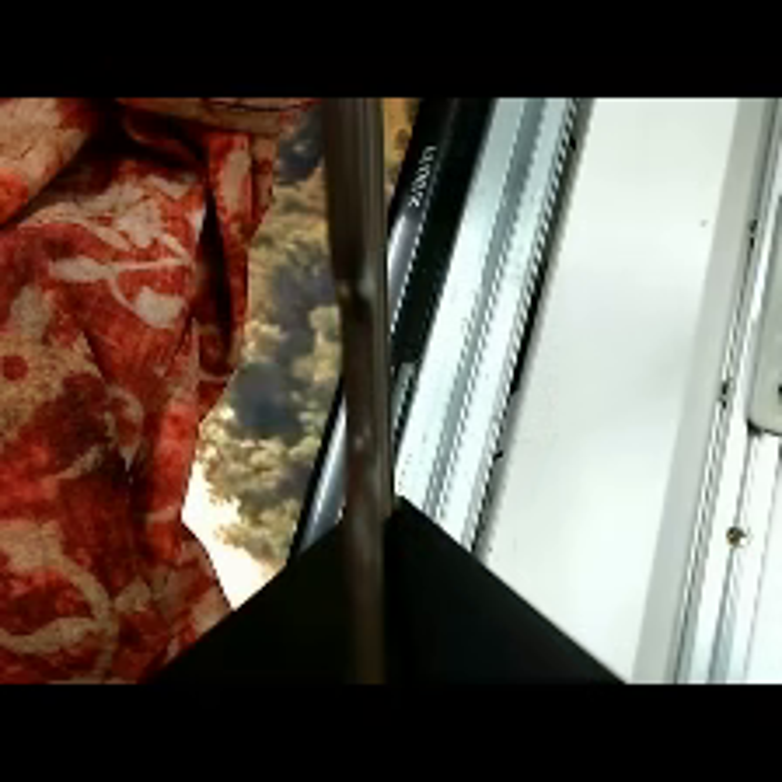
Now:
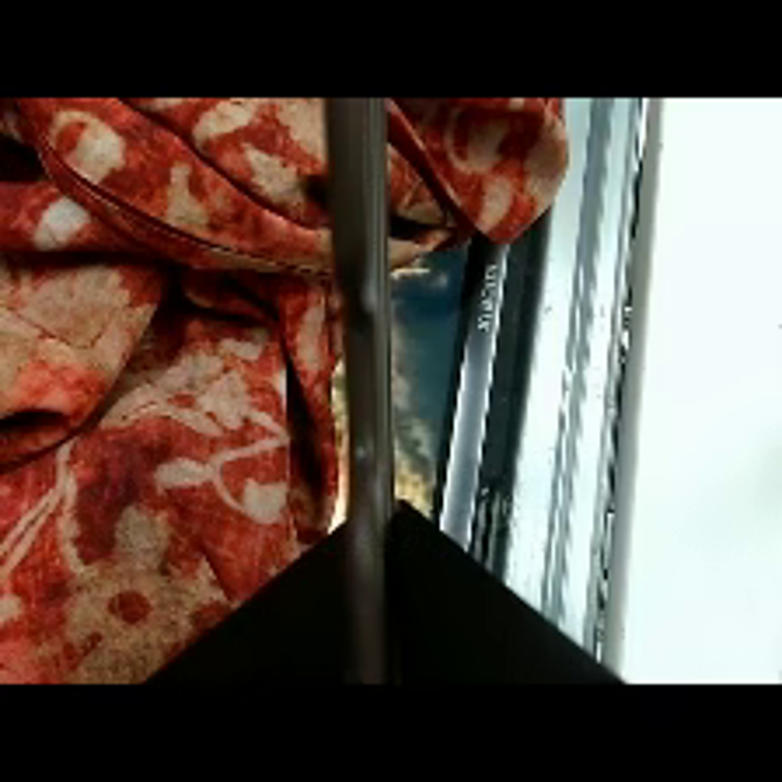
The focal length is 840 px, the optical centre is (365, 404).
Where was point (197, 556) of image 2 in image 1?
[75, 332]
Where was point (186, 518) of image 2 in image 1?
[79, 308]
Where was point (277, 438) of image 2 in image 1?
[179, 258]
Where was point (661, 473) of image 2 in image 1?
[563, 347]
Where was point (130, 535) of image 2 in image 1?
[22, 310]
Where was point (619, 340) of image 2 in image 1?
[544, 225]
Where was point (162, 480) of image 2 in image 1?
[62, 272]
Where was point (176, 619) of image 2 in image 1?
[49, 381]
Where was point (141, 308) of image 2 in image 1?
[70, 131]
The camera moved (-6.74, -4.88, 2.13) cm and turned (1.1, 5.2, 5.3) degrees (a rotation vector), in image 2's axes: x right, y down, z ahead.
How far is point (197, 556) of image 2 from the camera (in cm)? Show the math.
Match in image 1: (75, 332)
Lens distortion: small
With the camera's turn undone = (75, 332) rotated by (-1.1, -5.2, -5.3) degrees = (-18, 378)
Shift in x = -18 - 197 = -215 px
Pixels from centre = -18 - 365 = -383 px
Depth = (focal length × move right - pixels from centre × move ahead) / shift = (840 × (-6.74) - (-383) × 2.13) / (-215) = (-5661.6 - (-815.79)) / (-215) = -4845.81 / (-215) = 22.5 cm
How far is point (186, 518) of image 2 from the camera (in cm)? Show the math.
Match in image 1: (79, 308)
Lens distortion: small
With the camera's turn undone = (79, 308) rotated by (-1.1, -5.2, -5.3) degrees = (-16, 352)
Shift in x = -16 - 186 = -202 px
Pixels from centre = -16 - 365 = -381 px
Depth = (focal length × move right - pixels from centre × move ahead) / shift = (840 × (-6.74) - (-381) × 2.13) / (-202) = (-5661.6 - (-811.53)) / (-202) = -4850.07 / (-202) = 24.0 cm
